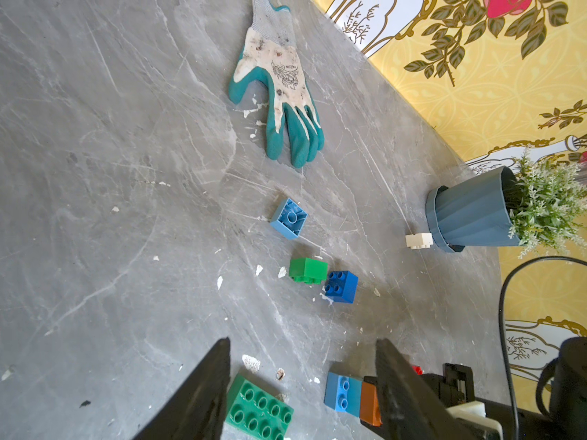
[INFO] forward fingertip travel left to the green square brick at pixel (308, 271): 150 millimetres.
[INFO] the green square brick at pixel (308, 271) side relative to gripper (left/right): Right.
